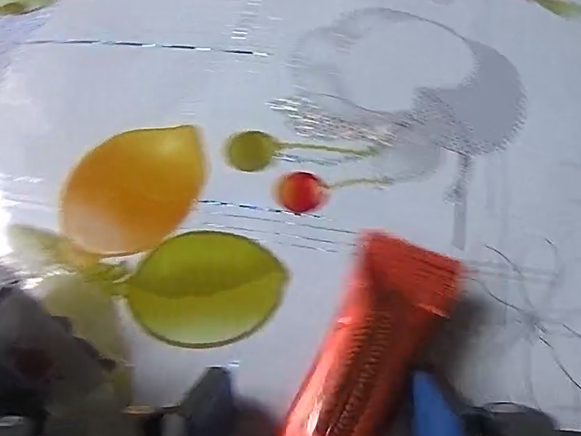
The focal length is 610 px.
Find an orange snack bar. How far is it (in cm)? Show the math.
Pixel: (400, 294)
Opposite edges: (302, 385), (387, 426)
Size in the image = sqrt((387 - 302)**2 + (426 - 385)**2) = 94 px
Actual size ~ 2.3 cm
Distance from the camera = focal length * actual size / size in the image = 610 * 2.3 / 94 = 14.9 cm
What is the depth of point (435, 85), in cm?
23.8
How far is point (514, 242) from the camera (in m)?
0.20
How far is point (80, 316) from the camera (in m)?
0.18
